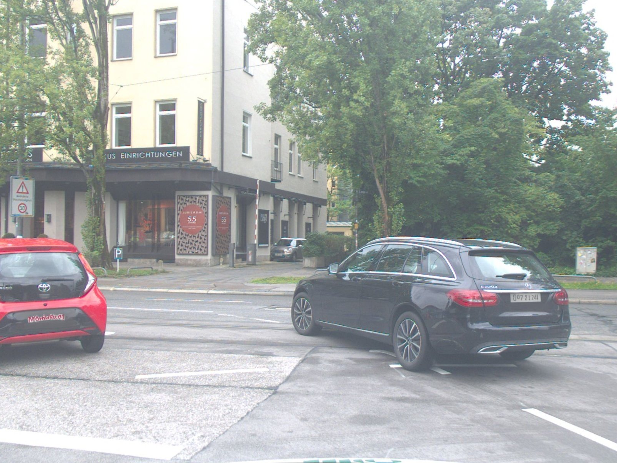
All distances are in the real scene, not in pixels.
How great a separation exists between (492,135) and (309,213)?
880 inches

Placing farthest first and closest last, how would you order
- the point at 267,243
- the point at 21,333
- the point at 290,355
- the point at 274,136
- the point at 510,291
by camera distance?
the point at 274,136 > the point at 267,243 > the point at 290,355 > the point at 21,333 > the point at 510,291

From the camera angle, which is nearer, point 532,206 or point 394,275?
point 394,275

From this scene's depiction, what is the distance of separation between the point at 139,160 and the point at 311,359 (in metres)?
24.2

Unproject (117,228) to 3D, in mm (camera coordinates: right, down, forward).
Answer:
(-9934, -121, 32571)

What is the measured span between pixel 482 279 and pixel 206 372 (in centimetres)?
323

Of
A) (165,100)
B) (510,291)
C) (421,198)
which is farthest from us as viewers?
(165,100)

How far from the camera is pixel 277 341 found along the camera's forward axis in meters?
9.03

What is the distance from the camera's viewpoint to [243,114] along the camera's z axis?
33516 millimetres

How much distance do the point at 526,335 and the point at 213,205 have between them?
25192 millimetres

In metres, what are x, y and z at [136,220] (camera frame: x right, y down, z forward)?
(-10.89, -0.65, 39.60)

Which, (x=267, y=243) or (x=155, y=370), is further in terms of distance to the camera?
(x=267, y=243)

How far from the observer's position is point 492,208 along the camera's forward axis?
84.3 ft

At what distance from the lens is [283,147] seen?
138 ft

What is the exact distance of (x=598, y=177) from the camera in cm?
2732

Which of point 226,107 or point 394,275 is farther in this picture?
point 226,107

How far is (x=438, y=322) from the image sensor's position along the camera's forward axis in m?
6.75

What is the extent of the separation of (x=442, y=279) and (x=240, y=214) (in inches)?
1125

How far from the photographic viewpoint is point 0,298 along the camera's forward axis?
708 centimetres

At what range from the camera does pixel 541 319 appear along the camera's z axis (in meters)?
6.30

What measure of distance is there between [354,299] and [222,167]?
23556 mm

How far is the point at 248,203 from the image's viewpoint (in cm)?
3520

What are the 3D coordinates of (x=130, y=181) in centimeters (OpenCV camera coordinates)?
(-860, -230, 3028)
